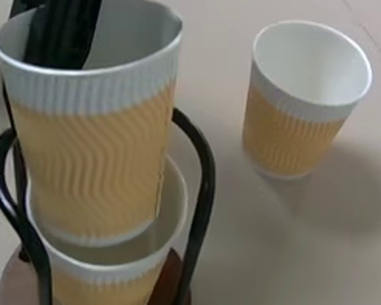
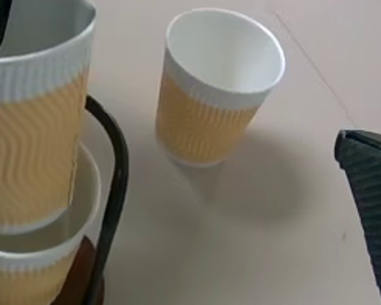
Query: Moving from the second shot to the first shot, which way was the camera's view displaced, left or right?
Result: left
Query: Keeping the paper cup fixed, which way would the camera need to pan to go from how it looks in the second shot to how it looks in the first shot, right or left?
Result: left
